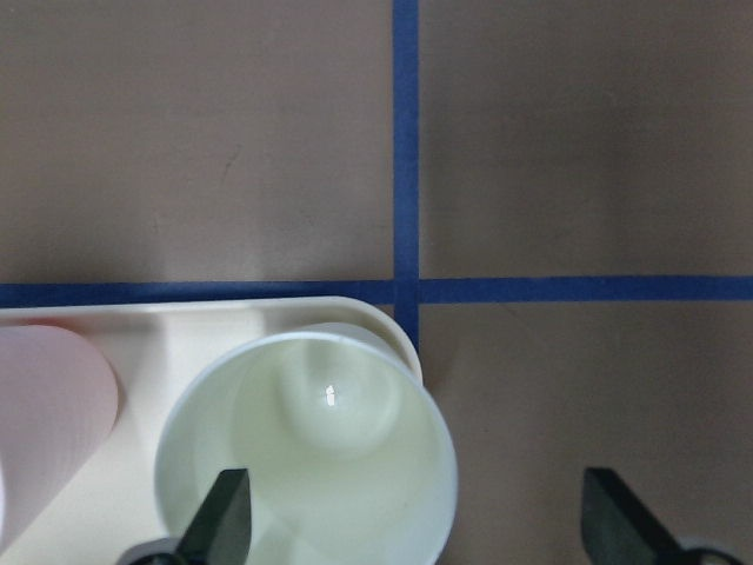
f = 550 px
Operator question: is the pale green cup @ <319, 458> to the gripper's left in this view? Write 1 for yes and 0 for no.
1
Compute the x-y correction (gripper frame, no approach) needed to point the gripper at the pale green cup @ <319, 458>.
3.7 centimeters to the left; 2.0 centimeters down
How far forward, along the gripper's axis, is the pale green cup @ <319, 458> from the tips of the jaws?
6.0 centimeters
